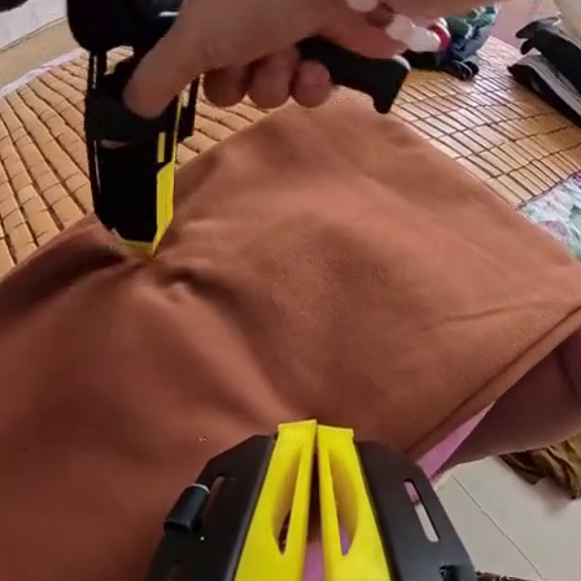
Input: Range to pixel (503, 217) (centimetres)? Leave out the unit.
Output: 25.6
Input: Taking pixel (309, 407) as the closer one, how much farther is pixel (444, 222) (centimetres)? Leave out the unit.
Output: 8.3
Input: How far away from the viewer does pixel (48, 226) sit (centimetres)? Leave out the unit.
Output: 31.0
Input: Which is farther out, pixel (554, 165) or pixel (554, 280)?
Output: pixel (554, 165)
